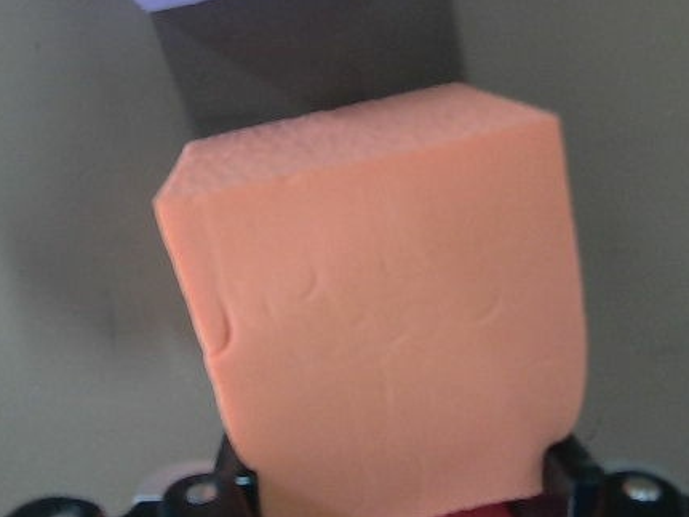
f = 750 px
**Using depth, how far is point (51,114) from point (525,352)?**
11.2cm

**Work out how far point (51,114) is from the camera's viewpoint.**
16.2cm

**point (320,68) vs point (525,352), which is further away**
Point (320,68)

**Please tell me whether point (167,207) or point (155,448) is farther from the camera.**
Point (155,448)

